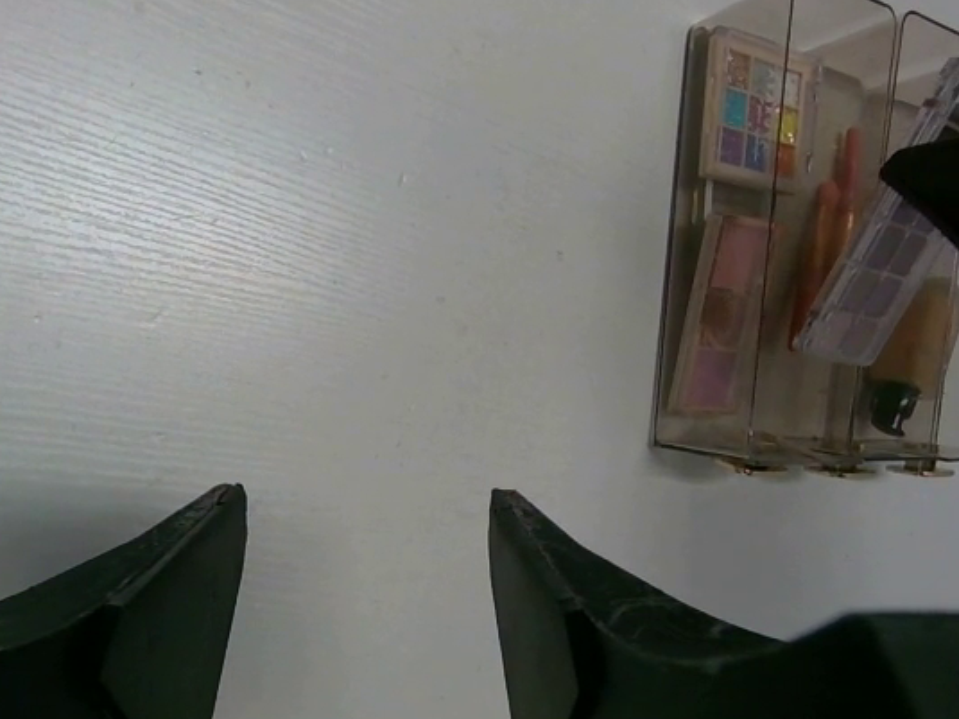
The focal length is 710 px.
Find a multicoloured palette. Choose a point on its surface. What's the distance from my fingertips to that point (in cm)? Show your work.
Where the fingertips would meet: pixel (364, 502), depth ≈ 14.9 cm
Multicoloured palette: pixel (755, 138), depth ≈ 36.3 cm
Ahead = object depth - fingertip depth = 36.3 - 14.9 = 21.4 cm
Right of the fingertips ≈ 19.6 cm
Down from the fingertips ≈ -16.5 cm
Distance = √(ahead² + right² + down²) = √(21.4² + 19.6² + (-16.5)²) = 33.4 cm
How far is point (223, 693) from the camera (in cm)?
29.2
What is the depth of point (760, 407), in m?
0.42
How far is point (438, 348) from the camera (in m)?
0.32
